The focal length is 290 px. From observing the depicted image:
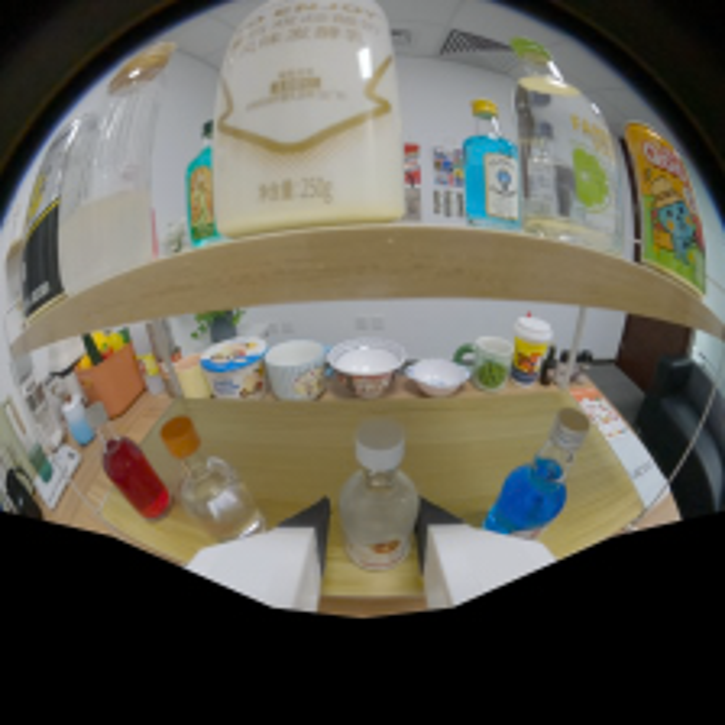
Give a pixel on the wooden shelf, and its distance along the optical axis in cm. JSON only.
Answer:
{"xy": [373, 263], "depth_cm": 3.8}

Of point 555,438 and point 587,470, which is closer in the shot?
point 555,438

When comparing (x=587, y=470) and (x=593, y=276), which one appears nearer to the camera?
(x=593, y=276)

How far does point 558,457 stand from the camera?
0.10 metres

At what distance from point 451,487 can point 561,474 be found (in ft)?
0.32

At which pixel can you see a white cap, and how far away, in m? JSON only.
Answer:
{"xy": [380, 448], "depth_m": 0.097}

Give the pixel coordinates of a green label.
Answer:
(590, 182)

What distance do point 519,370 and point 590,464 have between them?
1.335 feet

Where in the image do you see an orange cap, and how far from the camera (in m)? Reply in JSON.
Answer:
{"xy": [179, 435], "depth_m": 0.103}

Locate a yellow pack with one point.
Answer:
(665, 189)

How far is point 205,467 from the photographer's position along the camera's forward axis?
11.8 centimetres

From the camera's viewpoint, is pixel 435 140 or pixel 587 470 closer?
pixel 587 470

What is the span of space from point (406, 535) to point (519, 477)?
64 millimetres

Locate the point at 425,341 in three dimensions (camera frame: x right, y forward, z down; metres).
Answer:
(0.462, 2.042, -0.170)

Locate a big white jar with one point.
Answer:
[309,121]

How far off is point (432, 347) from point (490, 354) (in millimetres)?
1570

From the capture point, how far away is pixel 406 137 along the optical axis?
135.1cm

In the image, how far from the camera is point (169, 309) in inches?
1.68

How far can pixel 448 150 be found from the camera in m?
1.37

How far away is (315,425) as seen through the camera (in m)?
0.26

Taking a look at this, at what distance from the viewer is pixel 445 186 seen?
4.923ft

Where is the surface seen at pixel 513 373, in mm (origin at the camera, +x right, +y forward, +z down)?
(338, 574, 21)

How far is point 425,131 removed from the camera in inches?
51.77
